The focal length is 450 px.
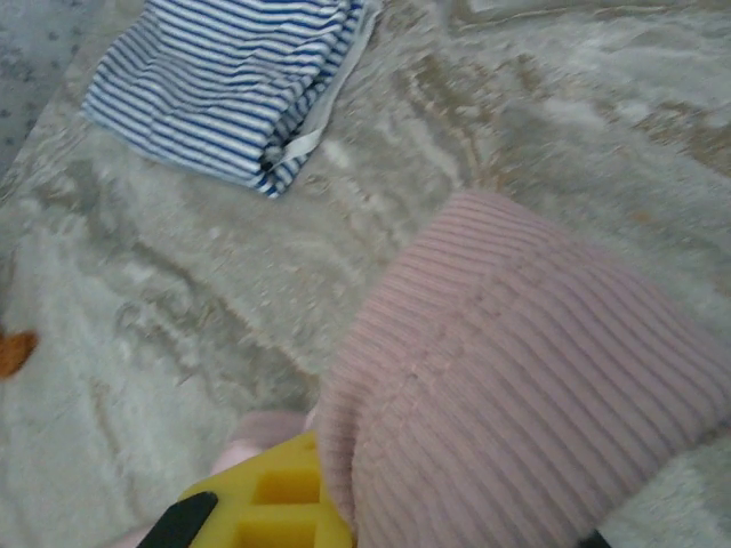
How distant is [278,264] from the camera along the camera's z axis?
1.028ft

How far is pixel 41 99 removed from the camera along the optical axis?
0.570 metres

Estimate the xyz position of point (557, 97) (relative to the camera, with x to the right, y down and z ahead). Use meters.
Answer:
(0.115, -0.107, 0.267)

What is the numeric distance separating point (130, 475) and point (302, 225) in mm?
212

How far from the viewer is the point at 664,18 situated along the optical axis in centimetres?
25.6

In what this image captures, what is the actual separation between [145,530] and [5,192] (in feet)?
1.424

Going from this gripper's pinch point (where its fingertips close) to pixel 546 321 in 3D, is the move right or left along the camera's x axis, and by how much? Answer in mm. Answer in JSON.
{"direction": "right", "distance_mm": 21}

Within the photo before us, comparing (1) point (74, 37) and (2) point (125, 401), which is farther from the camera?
(1) point (74, 37)

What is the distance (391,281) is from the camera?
7.1cm

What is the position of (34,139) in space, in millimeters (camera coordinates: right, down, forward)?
(-389, -158, 516)

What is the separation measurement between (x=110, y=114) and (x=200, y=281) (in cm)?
20.2

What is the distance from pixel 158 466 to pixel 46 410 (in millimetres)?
139

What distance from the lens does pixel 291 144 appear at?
321mm

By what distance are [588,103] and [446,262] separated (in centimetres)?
24.4

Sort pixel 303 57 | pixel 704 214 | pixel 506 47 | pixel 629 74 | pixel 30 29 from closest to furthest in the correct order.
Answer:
1. pixel 704 214
2. pixel 629 74
3. pixel 506 47
4. pixel 303 57
5. pixel 30 29

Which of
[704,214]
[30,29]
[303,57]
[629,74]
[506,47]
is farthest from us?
[30,29]

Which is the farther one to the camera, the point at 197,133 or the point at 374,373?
the point at 197,133

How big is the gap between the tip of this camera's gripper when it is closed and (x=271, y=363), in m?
0.208

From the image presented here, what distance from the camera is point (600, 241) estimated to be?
0.232m

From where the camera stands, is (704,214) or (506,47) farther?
(506,47)

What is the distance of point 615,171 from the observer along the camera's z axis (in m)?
0.240

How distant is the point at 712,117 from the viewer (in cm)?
22.9

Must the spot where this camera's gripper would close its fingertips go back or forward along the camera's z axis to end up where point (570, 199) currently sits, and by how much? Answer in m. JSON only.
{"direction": "forward", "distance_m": 0.152}

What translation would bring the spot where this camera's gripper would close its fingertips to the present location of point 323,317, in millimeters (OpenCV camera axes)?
(-29, -8, 192)

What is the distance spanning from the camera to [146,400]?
323 millimetres

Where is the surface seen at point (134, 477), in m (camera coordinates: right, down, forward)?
(-0.161, 0.141, 0.306)

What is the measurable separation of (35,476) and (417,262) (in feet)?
1.357
